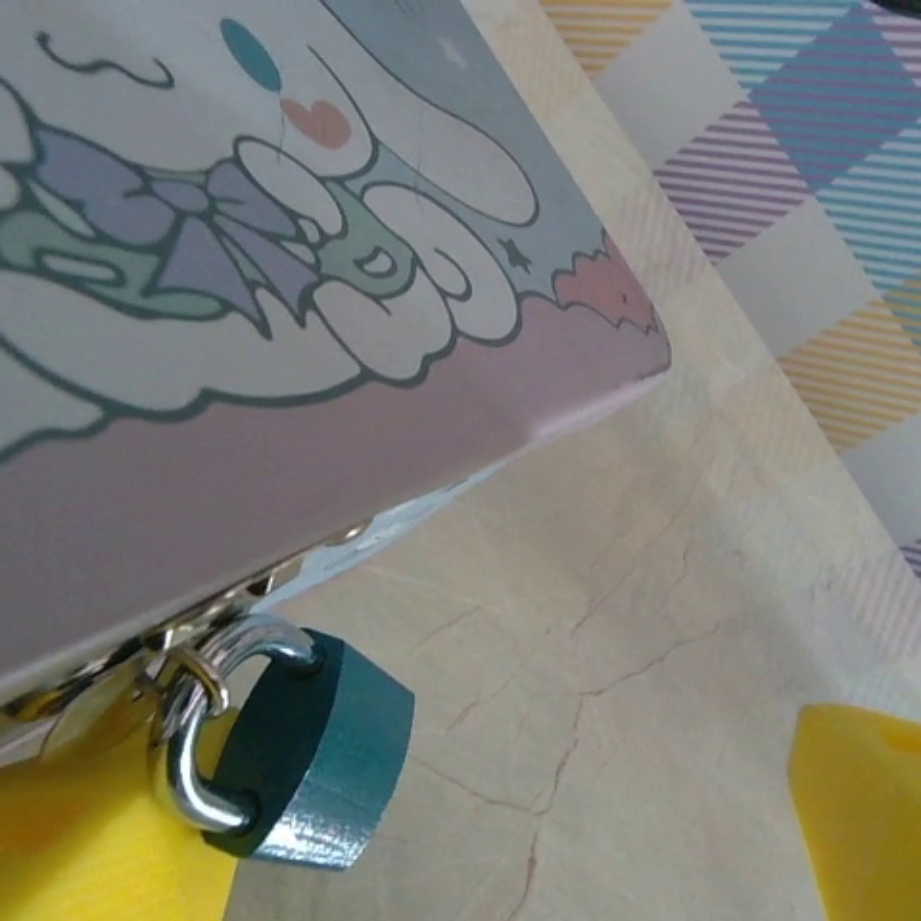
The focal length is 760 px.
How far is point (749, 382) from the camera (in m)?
0.445
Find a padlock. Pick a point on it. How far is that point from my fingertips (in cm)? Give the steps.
Where the fingertips would meet: at (521, 748), depth: about 9.3 cm
Padlock: at (302, 785), depth: about 7.6 cm
Forward = object depth - fingertip depth = 7.6 - 9.3 = -1.7 cm
Right of the fingertips: about -2.2 cm
Down from the fingertips: about -0.2 cm
Straight-line distance = sqrt(forward^2 + right^2 + down^2) = sqrt((-1.7)^2 + (-2.2)^2 + (-0.2)^2) = 2.8 cm
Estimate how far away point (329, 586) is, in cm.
14.3
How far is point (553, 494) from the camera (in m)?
0.221
